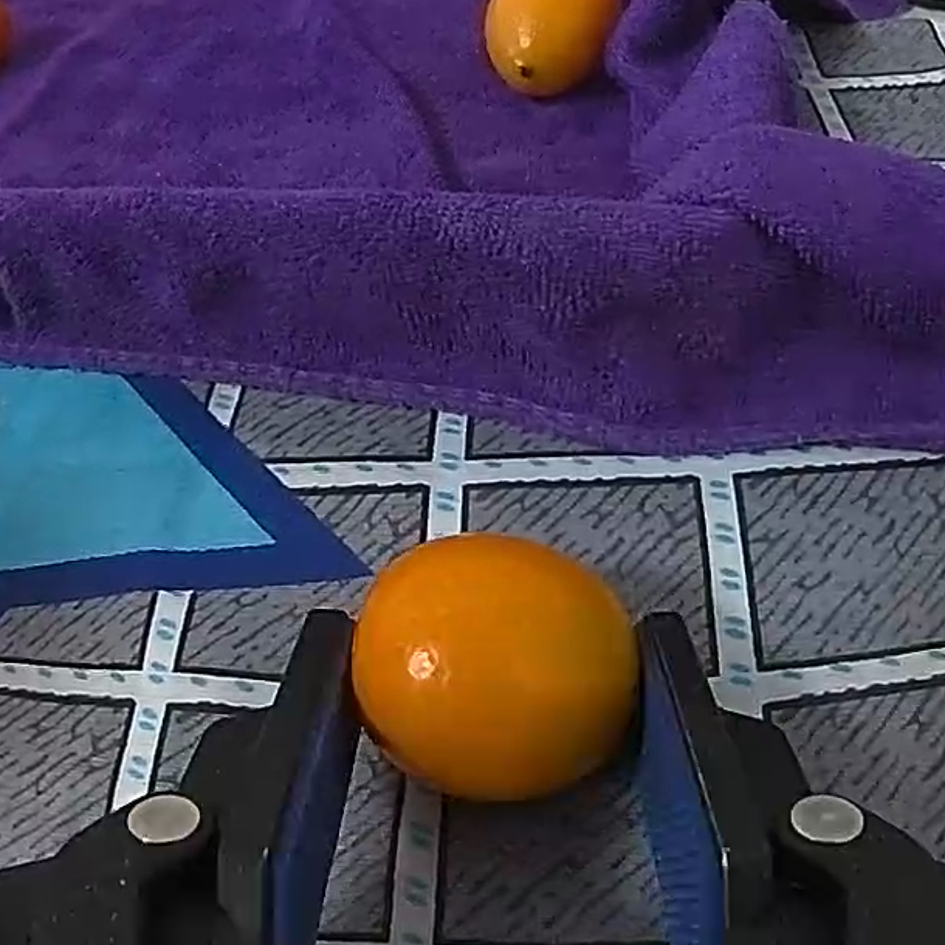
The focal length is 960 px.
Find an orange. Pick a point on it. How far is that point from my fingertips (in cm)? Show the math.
Where the fingertips would meet: at (501, 660), depth: about 12.9 cm
Orange: at (496, 659), depth: about 9.8 cm
Forward = object depth - fingertip depth = 9.8 - 12.9 = -3.1 cm
Right of the fingertips: about -0.1 cm
Down from the fingertips: about -0.9 cm
Distance = sqrt(forward^2 + right^2 + down^2) = sqrt((-3.1)^2 + (-0.1)^2 + (-0.9)^2) = 3.2 cm
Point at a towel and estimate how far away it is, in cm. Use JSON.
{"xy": [247, 149], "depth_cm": 21.5}
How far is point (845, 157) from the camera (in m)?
0.138
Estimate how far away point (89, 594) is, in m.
0.144
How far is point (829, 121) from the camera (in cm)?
21.0
